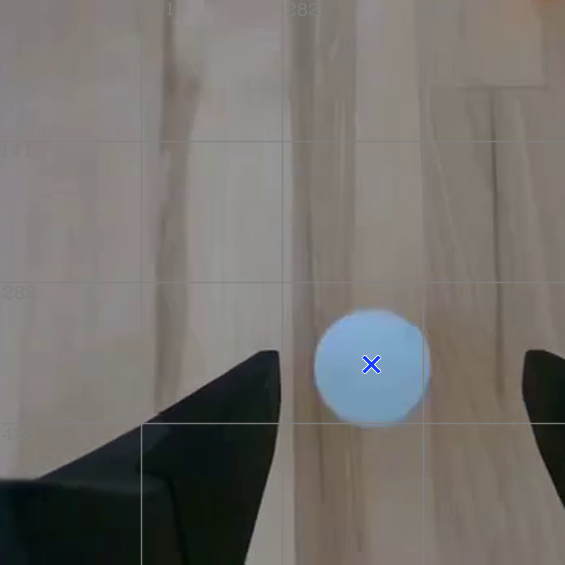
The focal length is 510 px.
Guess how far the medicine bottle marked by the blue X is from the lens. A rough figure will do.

about 11cm

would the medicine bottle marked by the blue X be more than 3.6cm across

no

